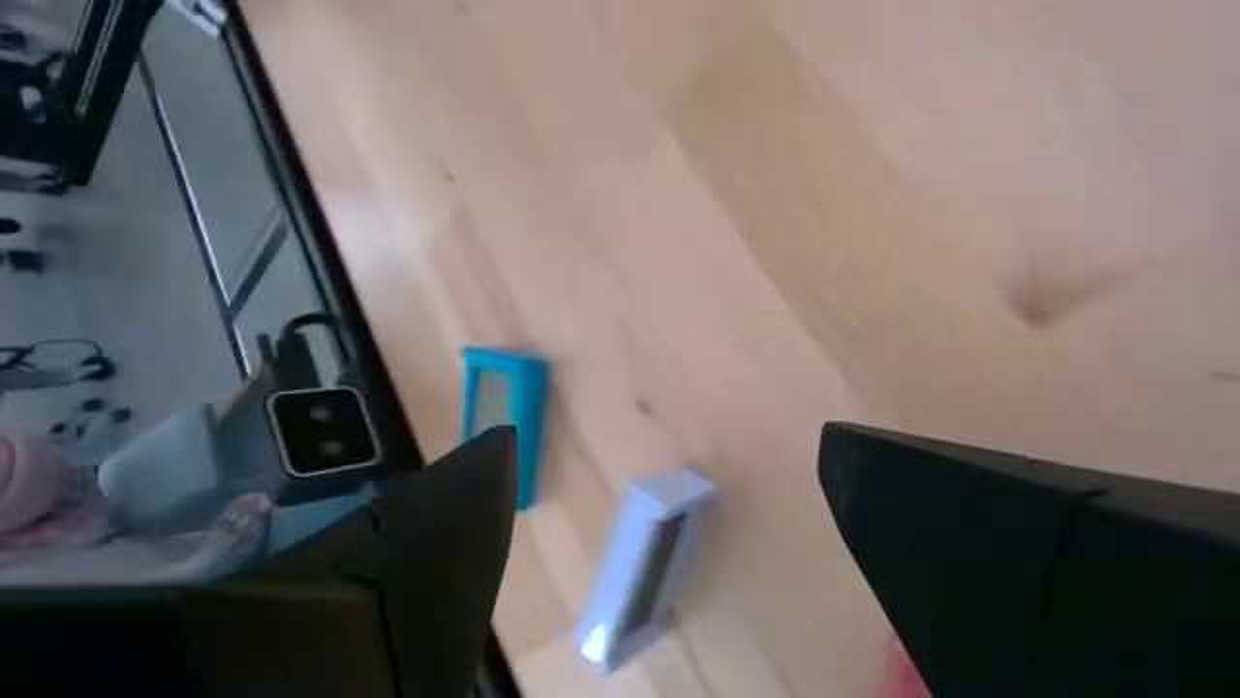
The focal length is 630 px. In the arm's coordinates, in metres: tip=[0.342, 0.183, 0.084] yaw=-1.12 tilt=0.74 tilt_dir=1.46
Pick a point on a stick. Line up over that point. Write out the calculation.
Stick: at (644, 565)
Spot straight below the gripper: (853, 414)
Offset right in the picture ≈ -0.051 m
Offset up in the picture ≈ -0.046 m
Picture right, in the arm's axes = (cos(yaw), sin(yaw)) = (cos(-1.12), sin(-1.12)) = (0.436, -0.900)
Picture up, in the arm's axes = (-sin(yaw), cos(yaw)) = (0.900, 0.436)
Move = offset right × picture right + offset up × picture up = -0.051 × (0.436, -0.900) + (-0.046) × (0.900, 0.436) = (-0.064, 0.026) m
Target = tip + move = (0.342, 0.183) + (-0.064, 0.026) = (0.278, 0.209) m
Distance to move = √((-0.064)² + 0.026²) = 0.069 m
Lined up before the move (within 0.02 m)? 0.069 ≥ 0.02, so no
